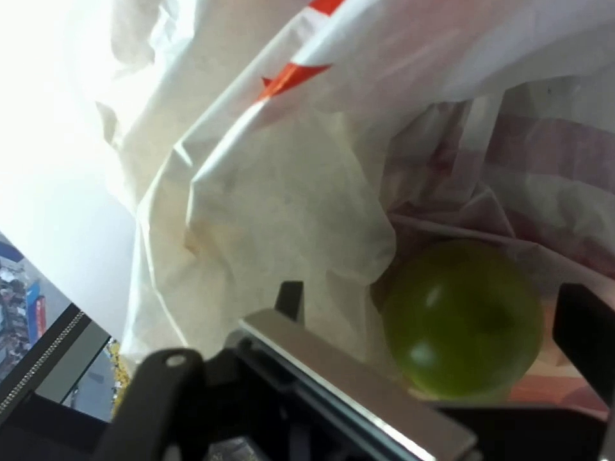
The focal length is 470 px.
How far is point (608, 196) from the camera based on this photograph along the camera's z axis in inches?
6.98

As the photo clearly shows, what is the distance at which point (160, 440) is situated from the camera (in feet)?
0.262

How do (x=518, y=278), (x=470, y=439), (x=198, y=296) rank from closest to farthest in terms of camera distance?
(x=470, y=439)
(x=198, y=296)
(x=518, y=278)

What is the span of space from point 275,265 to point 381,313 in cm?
5.6

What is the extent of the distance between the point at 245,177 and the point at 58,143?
5.52 inches

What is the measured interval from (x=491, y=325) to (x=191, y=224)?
111mm

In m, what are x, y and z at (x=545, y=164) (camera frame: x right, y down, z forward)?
(0.092, -0.026, 0.175)

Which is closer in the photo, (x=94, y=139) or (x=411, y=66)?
(x=411, y=66)

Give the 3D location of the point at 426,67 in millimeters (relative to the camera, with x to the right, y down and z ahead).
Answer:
(35, -47, 134)

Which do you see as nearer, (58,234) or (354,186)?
(354,186)

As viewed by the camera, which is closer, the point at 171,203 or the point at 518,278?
the point at 171,203

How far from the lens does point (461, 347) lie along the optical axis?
0.169 meters

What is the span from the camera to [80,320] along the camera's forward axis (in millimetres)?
994

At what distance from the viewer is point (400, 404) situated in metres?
0.083

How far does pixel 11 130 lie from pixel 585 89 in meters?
0.257

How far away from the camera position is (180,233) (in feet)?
0.496

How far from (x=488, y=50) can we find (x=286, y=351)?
0.097m

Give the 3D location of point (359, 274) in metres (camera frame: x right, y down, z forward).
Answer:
(0.020, 0.017, 0.183)

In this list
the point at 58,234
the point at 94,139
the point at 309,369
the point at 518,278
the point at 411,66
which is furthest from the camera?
the point at 58,234

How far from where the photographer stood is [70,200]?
26.5cm

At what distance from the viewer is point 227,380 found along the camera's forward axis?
0.351 ft

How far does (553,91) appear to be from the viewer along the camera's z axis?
0.160m

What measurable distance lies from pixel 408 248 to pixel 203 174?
0.097 metres
